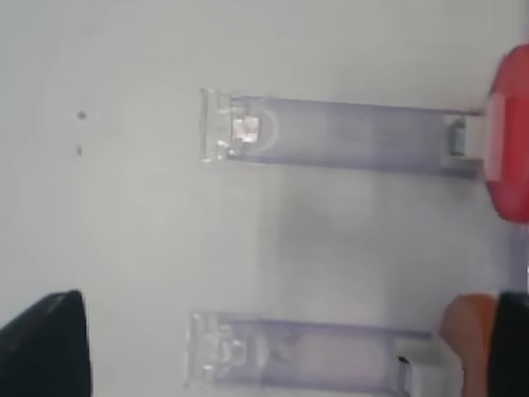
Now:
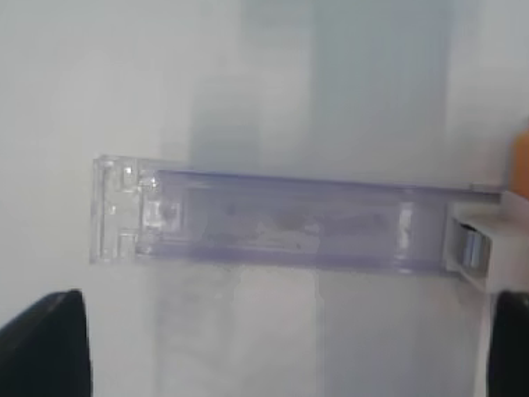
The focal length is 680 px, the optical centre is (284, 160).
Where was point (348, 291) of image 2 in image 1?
out of view
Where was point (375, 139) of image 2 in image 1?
out of view
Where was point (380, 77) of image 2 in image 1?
out of view
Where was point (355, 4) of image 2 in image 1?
out of view
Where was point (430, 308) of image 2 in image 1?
out of view
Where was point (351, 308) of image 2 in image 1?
out of view
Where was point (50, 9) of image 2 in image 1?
out of view
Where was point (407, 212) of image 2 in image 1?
out of view
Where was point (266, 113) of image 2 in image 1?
out of view
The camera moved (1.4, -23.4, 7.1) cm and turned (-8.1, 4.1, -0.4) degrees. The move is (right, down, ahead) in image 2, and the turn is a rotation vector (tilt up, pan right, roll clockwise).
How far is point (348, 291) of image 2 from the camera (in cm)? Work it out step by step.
Match in image 1: out of view, so can't triangulate
Depth ≈ 26.8 cm
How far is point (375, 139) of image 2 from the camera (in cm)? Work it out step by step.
Match in image 1: out of view, so can't triangulate
Depth ≈ 25.8 cm
